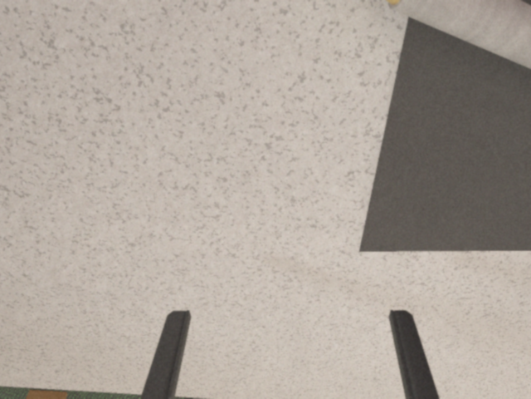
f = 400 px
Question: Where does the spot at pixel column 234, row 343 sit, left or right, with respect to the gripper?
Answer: left

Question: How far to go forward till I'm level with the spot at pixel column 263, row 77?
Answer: around 0.033 m

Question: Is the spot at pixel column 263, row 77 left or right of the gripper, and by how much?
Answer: left by 0.007 m

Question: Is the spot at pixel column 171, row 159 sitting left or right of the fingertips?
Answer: left

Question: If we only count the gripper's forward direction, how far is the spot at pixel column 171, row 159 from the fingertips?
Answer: around 0.032 m

